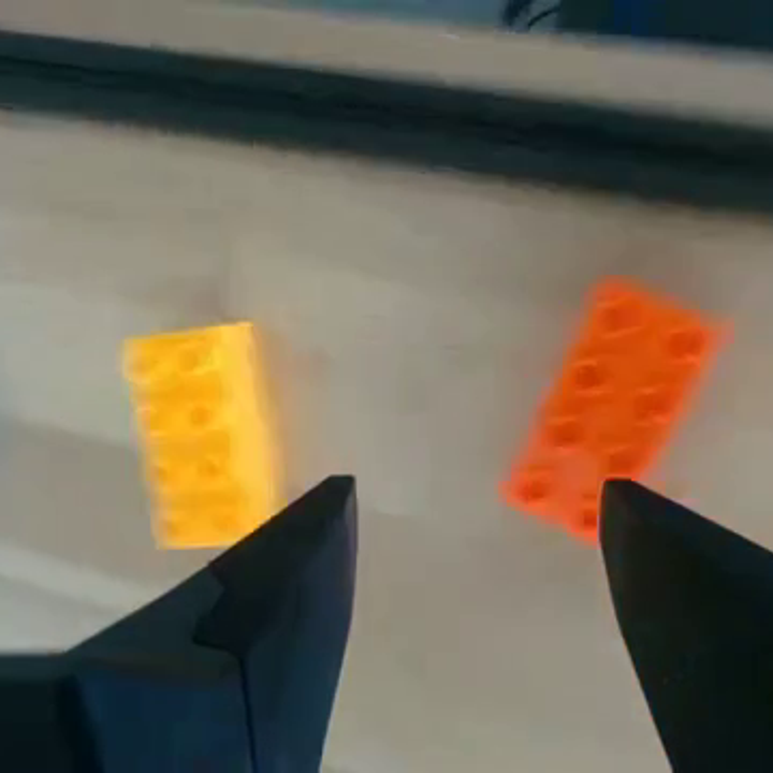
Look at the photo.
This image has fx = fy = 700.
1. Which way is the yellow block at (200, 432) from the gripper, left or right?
left
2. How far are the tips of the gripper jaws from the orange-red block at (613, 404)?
~3.0 inches
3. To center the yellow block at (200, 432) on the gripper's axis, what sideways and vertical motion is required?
left: 2.9 inches, then down: 1.1 inches
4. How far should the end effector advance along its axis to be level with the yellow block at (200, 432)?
~3.4 inches
